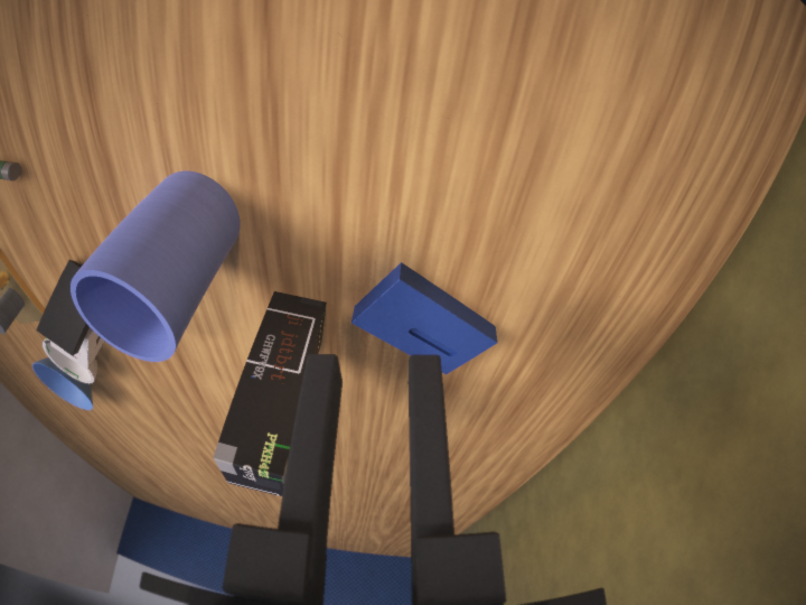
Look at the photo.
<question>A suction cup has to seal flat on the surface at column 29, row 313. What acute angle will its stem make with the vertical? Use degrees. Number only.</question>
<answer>1</answer>
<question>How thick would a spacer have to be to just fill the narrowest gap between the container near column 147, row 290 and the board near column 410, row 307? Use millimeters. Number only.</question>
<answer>98</answer>
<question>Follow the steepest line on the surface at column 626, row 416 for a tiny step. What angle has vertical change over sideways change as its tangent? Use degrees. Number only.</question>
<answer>90</answer>
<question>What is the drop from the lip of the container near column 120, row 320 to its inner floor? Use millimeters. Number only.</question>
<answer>91</answer>
